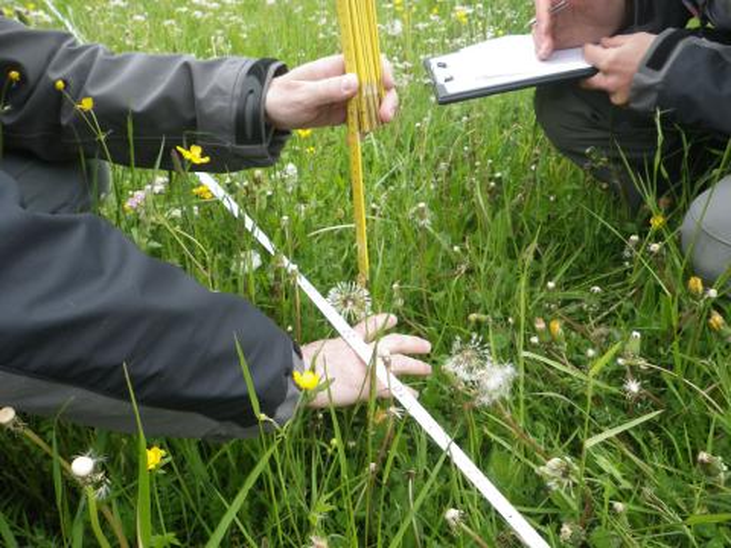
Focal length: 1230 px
[request] Tell me the distance from the viewpoint to the green leaf near (620, 430). Measure in metres.
[reply] 1.27 metres
[request] How far is the spot at (9, 44) from where the picture was taken? Measure in metres.
[reply] 1.63 metres
[request] quick q: the spot at (26, 67) farther from cam than the spot at (218, 311)? (Y/N)
[reply] Y
[request] how far away is the spot at (17, 229) from the camera in this shot
Measure in metres.
[reply] 1.18 metres
